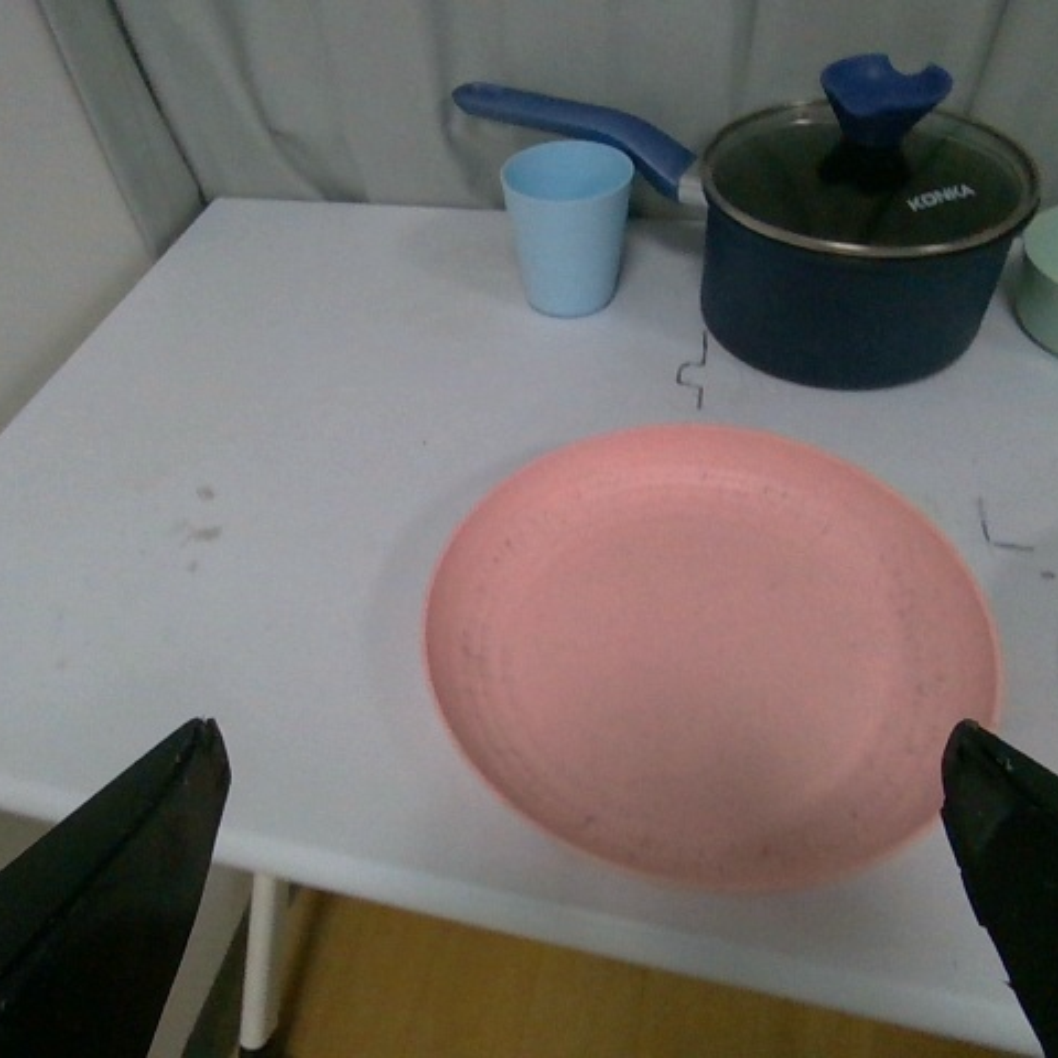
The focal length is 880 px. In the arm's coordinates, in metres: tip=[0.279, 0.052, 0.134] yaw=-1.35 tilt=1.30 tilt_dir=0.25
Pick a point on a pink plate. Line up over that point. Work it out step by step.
Pink plate: pixel (708, 653)
Going straight down, the gripper lands: below the picture
Error right in the picture: about 0.073 m
Error up in the picture: about 0.177 m
Picture right, in the arm's axes = (cos(yaw), sin(yaw)) = (cos(-1.35), sin(-1.35)) = (0.219, -0.976)
Picture up, in the arm's axes = (-sin(yaw), cos(yaw)) = (0.976, 0.219)
Move = error right * picture right + error up * picture up = 0.073 * (0.219, -0.976) + 0.177 * (0.976, 0.219) = (0.189, -0.032) m
Target = tip + move = (0.279, 0.052) + (0.189, -0.032) = (0.468, 0.020) m
Length of the move = sqrt(0.189^2 + (-0.032)^2) = 0.192 m
Lined up to begin with (within 0.02 m)? 0.192 >= 0.02, so no
